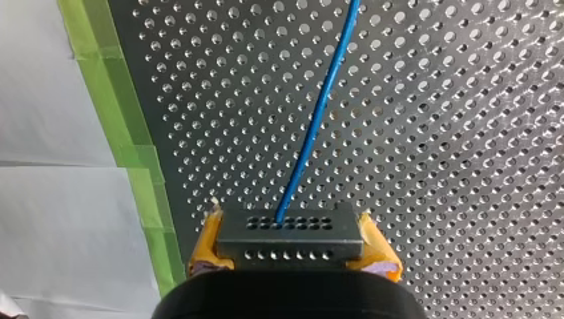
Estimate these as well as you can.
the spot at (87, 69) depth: 39.7 cm
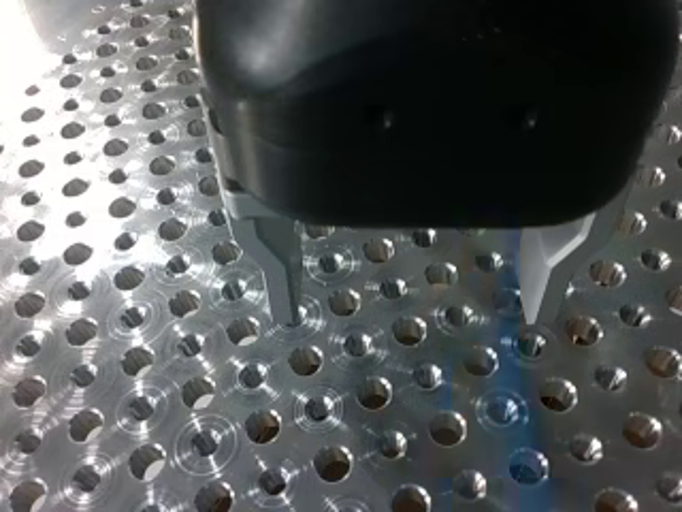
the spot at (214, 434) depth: 16.0 cm
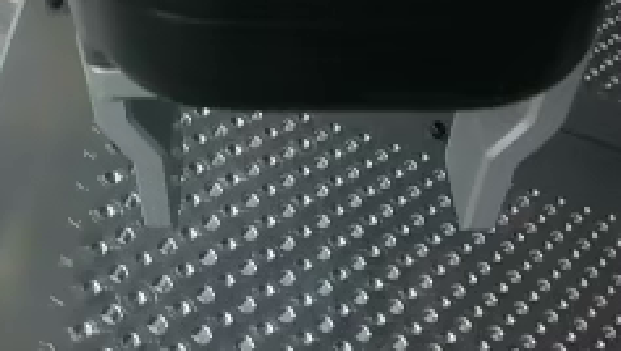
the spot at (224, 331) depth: 35.0 cm
